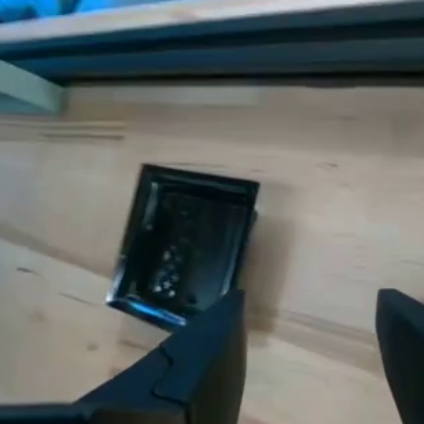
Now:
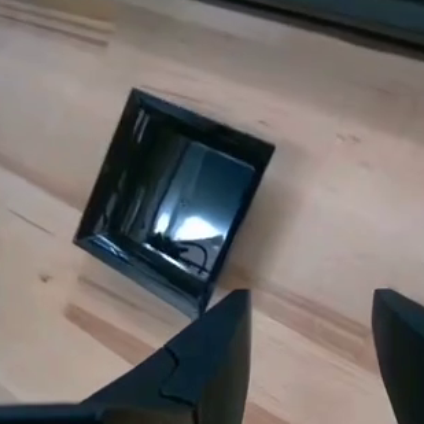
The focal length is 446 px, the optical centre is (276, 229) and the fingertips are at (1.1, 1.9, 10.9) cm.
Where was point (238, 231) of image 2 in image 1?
[243, 263]
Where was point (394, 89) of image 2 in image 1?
[363, 116]
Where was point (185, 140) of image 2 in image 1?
[191, 197]
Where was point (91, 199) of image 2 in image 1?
[117, 264]
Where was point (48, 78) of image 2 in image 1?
[81, 175]
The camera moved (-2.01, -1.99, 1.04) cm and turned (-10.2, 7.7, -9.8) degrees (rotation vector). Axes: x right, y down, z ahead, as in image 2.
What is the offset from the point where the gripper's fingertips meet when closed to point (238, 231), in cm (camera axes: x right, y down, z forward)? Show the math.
Match in image 1: (243, 263)
Lens distortion: small
With the camera's turn undone = (243, 263) rotated by (10.2, -7.7, 9.8) degrees = (183, 172)
Disparity in y = 172 − 231 = -59 px
Pixels from centre = 172 − 229 = -57 px
Depth = (focal length × move down − pixels from centre × move ahead) ÷ disparity = (446 × (-1.99) − (-57) × 1.04) ÷ (-59) = (-887.54 − (-59.28)) ÷ (-59) = -828.26 ÷ (-59) = 14.0 cm
Right of the camera = (x − centre x) × depth ÷ focal length = (238 − 276) × 14.0 ÷ 446 = -1.2 cm
Down from the camera = (y − centre y) × depth ÷ focal length = (231 − 229) × 14.0 ÷ 446 = 0.1 cm
From the fingertips = (right, down, depth) − fingertips = (-1.2, 0.1, 14.0) − (1.1, 1.9, 10.9) = (-2.3, -1.8, 3.1) cm
Between the fingers? no
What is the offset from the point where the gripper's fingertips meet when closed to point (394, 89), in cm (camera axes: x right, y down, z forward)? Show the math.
Match in image 1: (363, 116)
Lens distortion: small
With the camera's turn undone = (363, 116) rotated by (10.2, -7.7, 9.8) degrees = (331, 43)
Disparity in x = 331 − 394 = -63 px
Pixels from centre = 331 − 276 = 55 px
Depth = (focal length × move right − pixels from centre × move ahead) ÷ disparity = (446 × (-2.01) − 55 × 1.04) ÷ (-63) = (-896.46 − 57.2) ÷ (-63) = -953.66 ÷ (-63) = 15.1 cm
Right of the camera = (x − centre x) × depth ÷ focal length = (394 − 276) × 15.1 ÷ 446 = 4.0 cm
Down from the camera = (y − centre y) × depth ÷ focal length = (89 − 229) × 15.1 ÷ 446 = -4.7 cm
From the fingertips = (right, down, depth) − fingertips = (4.0, -4.7, 15.1) − (1.1, 1.9, 10.9) = (2.9, -6.6, 4.2) cm
Between the fingers? no
